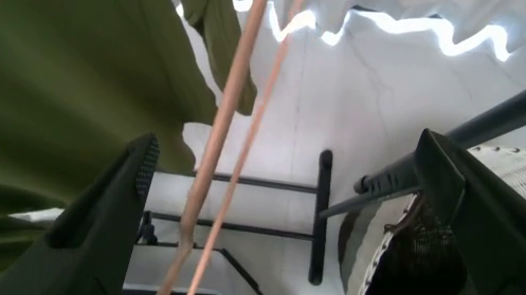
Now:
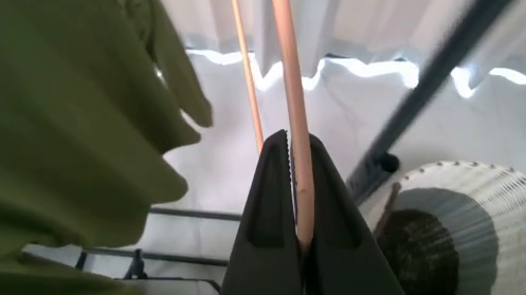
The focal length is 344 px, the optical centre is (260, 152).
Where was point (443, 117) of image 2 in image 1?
[475, 84]
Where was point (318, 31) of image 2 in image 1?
out of view
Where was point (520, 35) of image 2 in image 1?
out of view
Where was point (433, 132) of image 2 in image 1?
[461, 100]
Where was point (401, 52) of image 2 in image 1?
[437, 8]
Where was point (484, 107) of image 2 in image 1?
[520, 73]
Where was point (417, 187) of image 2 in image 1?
hidden
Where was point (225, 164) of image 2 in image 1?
[238, 124]
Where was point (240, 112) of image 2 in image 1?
[256, 68]
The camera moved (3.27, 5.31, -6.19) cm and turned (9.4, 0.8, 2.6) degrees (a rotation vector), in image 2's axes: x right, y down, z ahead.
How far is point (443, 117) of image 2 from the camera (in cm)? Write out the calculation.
Match in image 1: (475, 84)
Lens distortion: small
With the camera's turn undone = (475, 84) rotated by (-9.4, -0.8, -2.6) degrees = (462, 132)
Shift in x = 462 - 443 = 19 px
Pixels from centre = 462 - 260 = 202 px
Depth = (focal length × move right - pixels from centre × move ahead) / shift = (344 × 3.27 - 202 × (-6.19)) / 19 = (1124.88 - (-1250.38)) / 19 = 2375.26 / 19 = 125.0 cm
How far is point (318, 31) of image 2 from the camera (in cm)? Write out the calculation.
Match in image 1: out of view, so can't triangulate
Depth by eye ≈ 108.4 cm
